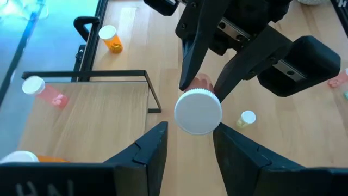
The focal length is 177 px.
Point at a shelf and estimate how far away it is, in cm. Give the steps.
Location: (93, 117)
Opposite edges: (26, 123), (145, 121)
Size in pixels = sqrt((145 - 26)**2 + (123 - 121)**2) = 119 px
Physical size ~ 19.6 cm
Depth = focal length * physical size / size in pixels = 177 * 19.6 / 119 = 29.2 cm
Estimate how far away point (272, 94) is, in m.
0.44
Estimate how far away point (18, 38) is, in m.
1.55
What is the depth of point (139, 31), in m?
0.55
